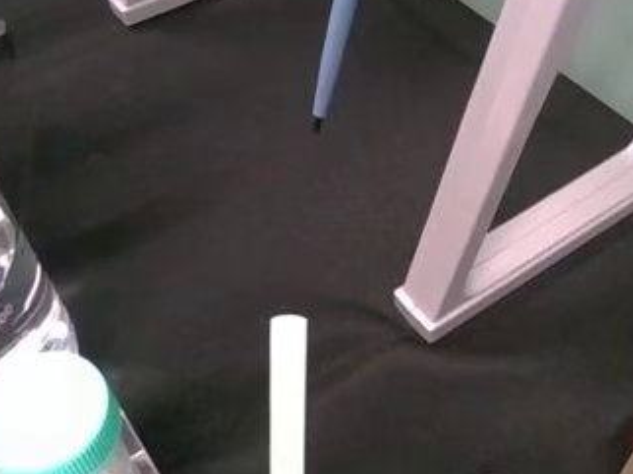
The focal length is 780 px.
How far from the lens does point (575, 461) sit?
0.982 ft

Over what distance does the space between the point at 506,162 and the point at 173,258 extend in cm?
17.0

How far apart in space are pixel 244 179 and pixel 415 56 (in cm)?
13.1

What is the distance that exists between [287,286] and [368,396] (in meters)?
0.07

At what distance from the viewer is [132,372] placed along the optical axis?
33.1 centimetres

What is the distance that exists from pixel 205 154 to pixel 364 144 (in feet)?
0.28

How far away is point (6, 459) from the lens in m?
0.18

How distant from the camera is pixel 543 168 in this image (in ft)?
1.30

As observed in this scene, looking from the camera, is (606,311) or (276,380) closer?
(276,380)

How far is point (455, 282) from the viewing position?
30.8 centimetres

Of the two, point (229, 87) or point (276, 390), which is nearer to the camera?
point (276, 390)

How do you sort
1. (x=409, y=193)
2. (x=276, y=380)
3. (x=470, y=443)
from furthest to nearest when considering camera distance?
(x=409, y=193)
(x=470, y=443)
(x=276, y=380)

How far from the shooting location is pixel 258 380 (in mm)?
326

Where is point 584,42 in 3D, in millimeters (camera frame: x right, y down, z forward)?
(264, -192, 769)

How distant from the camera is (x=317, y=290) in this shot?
0.35m

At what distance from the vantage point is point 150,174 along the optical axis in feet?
1.32

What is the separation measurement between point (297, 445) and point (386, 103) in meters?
0.30

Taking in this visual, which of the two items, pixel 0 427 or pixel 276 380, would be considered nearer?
pixel 276 380

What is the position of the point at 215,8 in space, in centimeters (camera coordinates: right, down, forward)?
(-6.4, -14.3, 48.4)

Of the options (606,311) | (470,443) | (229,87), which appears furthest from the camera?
(229,87)

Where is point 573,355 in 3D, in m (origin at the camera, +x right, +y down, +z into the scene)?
(0.107, 0.049, 0.327)

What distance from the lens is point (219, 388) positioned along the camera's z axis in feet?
1.06

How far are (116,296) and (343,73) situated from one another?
0.18 meters
